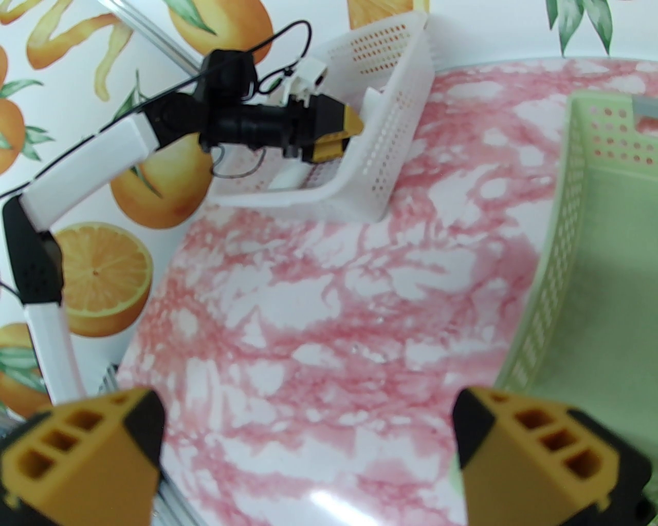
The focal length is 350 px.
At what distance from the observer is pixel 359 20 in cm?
46.0

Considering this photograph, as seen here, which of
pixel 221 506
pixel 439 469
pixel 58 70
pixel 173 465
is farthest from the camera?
pixel 58 70

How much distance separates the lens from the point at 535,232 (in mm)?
245

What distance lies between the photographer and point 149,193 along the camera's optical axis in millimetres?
735

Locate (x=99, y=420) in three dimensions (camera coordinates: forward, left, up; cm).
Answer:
(6.7, 5.4, -4.5)

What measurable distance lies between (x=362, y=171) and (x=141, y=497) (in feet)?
0.975

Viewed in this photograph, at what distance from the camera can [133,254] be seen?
0.724m

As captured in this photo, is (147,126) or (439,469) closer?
(439,469)

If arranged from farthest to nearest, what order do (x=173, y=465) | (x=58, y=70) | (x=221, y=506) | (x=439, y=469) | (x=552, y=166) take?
(x=58, y=70) > (x=173, y=465) > (x=221, y=506) > (x=552, y=166) > (x=439, y=469)

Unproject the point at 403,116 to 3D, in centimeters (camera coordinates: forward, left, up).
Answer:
(36.4, -10.9, 15.2)

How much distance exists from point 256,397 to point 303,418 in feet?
0.243

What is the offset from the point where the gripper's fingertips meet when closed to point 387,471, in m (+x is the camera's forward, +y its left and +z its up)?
(0.135, -0.061, -0.130)

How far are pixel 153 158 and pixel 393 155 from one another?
59.6 cm

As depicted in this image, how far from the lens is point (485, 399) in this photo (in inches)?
3.00

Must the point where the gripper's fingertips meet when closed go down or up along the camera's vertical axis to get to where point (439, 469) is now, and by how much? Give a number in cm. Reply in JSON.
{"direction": "down", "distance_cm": 11.6}

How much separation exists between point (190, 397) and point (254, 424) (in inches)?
5.72

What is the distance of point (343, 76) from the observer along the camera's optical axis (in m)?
0.554

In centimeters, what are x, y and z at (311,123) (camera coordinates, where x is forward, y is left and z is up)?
(38.8, -0.3, 14.8)

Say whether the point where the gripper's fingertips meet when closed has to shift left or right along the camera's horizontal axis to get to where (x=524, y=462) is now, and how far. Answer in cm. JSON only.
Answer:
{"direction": "right", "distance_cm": 4.5}

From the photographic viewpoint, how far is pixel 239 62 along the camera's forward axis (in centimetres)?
37.9

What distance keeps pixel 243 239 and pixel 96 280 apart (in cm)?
40.6

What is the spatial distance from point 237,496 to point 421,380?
24.1cm

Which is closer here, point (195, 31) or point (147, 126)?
point (147, 126)

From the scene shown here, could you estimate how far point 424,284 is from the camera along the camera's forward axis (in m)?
0.299

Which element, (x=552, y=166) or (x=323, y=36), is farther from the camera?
(x=323, y=36)

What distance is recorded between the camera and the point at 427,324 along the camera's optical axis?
10.91 inches

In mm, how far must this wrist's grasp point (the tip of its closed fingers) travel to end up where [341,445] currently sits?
215
